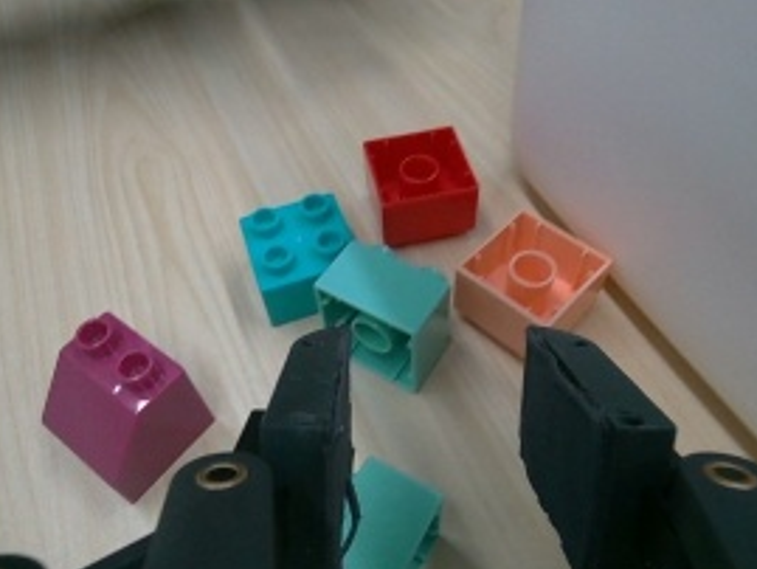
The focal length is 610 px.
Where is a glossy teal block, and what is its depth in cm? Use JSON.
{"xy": [296, 232], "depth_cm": 18.9}
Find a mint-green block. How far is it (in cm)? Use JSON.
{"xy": [378, 294], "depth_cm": 15.9}
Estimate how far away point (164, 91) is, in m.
0.263
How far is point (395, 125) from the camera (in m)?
0.244
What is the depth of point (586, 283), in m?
0.166
